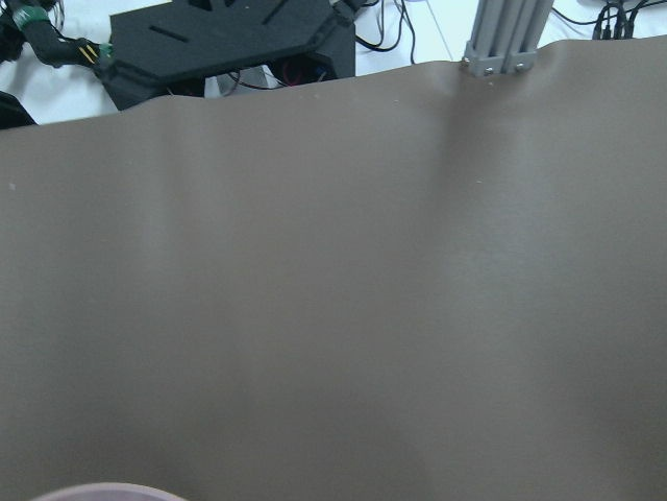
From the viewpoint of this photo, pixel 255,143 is 47.9 cm away.
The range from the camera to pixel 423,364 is 37.0 cm.
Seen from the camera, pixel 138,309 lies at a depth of 40.1 cm.
